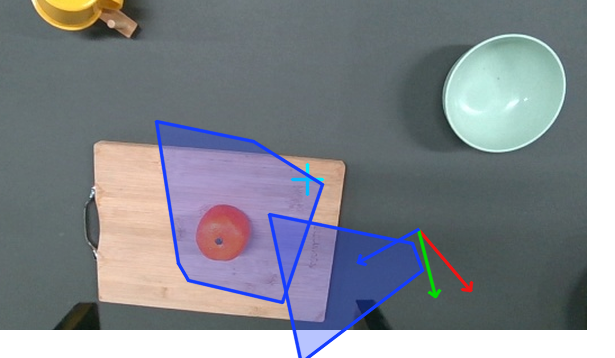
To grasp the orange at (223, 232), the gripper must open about 70 mm.
